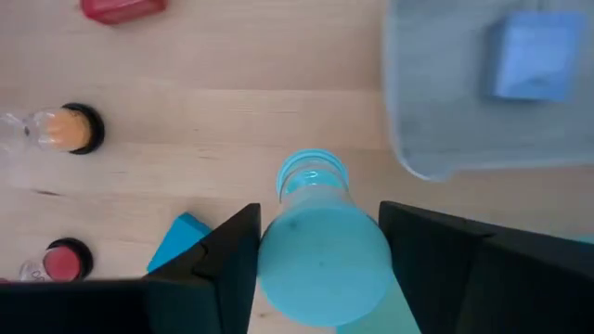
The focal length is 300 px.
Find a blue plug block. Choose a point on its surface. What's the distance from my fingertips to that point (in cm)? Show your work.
Where the fingertips would meet: pixel (325, 217), depth ~ 10.9 cm
Blue plug block: pixel (539, 46), depth ~ 19.4 cm
Ahead = object depth - fingertip depth = 19.4 - 10.9 = 8.5 cm
Right of the fingertips ~ 14.9 cm
Down from the fingertips ~ -9.7 cm
Straight-line distance = sqrt(ahead**2 + right**2 + down**2) = sqrt(8.5**2 + 14.9**2 + (-9.7)**2) = 19.7 cm
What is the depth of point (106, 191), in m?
0.28
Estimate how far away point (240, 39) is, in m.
0.24
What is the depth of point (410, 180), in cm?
24.6
